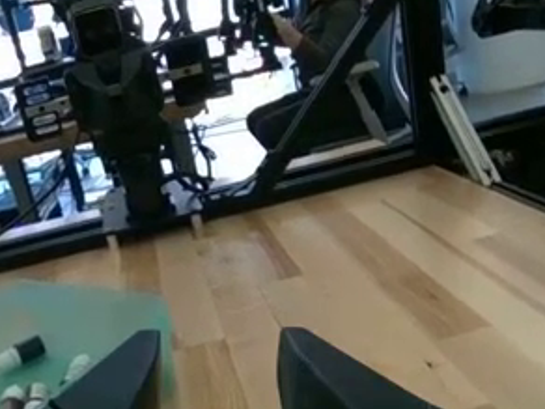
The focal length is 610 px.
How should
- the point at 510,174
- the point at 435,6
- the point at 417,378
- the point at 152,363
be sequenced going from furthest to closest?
the point at 510,174
the point at 435,6
the point at 417,378
the point at 152,363

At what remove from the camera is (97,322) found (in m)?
0.453

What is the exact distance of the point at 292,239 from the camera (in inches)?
25.77

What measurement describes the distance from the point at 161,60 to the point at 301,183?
264 millimetres

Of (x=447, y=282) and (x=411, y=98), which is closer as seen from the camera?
(x=447, y=282)

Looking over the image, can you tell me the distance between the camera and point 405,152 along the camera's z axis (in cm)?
82.5

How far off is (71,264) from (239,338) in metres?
0.309

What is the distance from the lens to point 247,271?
1.946 feet

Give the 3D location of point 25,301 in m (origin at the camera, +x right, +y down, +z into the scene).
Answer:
(-0.211, 0.083, 0.488)

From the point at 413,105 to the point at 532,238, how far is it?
0.278m

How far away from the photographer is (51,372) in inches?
18.25

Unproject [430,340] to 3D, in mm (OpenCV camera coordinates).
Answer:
(107, 95, 435)

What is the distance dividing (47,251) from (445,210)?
463 mm

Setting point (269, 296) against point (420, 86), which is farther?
point (420, 86)

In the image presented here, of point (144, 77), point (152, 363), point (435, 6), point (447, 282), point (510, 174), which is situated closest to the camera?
point (152, 363)

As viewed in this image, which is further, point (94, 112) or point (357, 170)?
point (357, 170)

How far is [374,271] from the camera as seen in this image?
55.1 centimetres

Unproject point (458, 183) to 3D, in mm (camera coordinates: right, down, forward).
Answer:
(204, -21, 729)

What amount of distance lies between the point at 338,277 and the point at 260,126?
213.3cm

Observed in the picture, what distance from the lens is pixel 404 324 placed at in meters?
0.462

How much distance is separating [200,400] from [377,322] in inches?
5.88

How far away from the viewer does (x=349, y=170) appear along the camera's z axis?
0.794 m

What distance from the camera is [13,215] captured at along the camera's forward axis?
2.398 m
